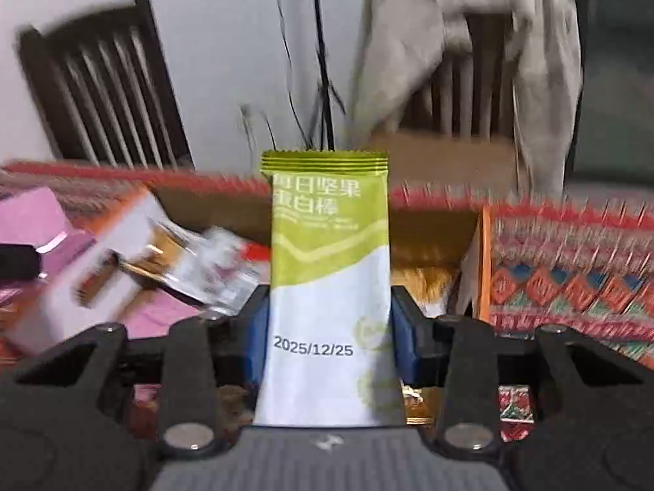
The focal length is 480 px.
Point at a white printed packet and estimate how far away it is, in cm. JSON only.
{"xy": [331, 373], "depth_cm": 11.1}
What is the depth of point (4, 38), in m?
0.69
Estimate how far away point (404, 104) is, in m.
1.12
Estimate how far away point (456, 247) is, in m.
0.37
